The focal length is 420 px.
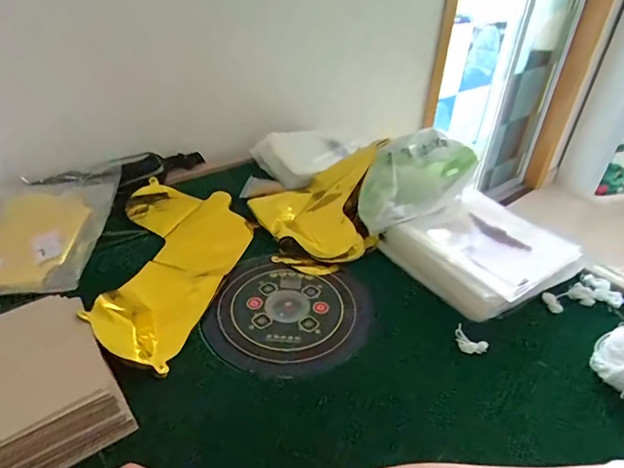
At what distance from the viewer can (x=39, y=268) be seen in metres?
0.62

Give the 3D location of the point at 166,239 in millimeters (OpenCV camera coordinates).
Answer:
(-248, 9, 717)

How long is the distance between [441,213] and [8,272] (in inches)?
26.79

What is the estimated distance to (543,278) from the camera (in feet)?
2.06

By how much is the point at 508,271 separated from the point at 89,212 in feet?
2.22

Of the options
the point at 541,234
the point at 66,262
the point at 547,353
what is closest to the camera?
the point at 547,353

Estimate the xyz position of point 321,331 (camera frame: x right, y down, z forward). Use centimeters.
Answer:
(1.2, 13.1, 56.5)

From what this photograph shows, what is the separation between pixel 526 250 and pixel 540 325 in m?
0.14

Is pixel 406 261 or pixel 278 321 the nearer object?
pixel 278 321

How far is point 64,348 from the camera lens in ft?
2.23

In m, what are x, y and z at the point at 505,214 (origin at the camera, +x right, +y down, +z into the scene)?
(0.341, -0.035, 0.744)

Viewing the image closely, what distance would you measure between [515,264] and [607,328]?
0.469 feet

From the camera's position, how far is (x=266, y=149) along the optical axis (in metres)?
0.96

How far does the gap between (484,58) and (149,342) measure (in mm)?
2318

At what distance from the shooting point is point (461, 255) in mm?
645

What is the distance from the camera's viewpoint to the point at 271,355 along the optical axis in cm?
53.0

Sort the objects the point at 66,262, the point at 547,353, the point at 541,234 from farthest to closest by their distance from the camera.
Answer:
the point at 541,234, the point at 66,262, the point at 547,353

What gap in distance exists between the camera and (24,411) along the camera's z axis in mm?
640

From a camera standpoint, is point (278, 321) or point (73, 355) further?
point (73, 355)

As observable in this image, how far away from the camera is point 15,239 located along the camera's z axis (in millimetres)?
650

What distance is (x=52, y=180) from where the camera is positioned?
753 mm

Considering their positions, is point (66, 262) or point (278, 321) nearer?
point (278, 321)

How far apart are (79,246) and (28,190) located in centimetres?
17.0
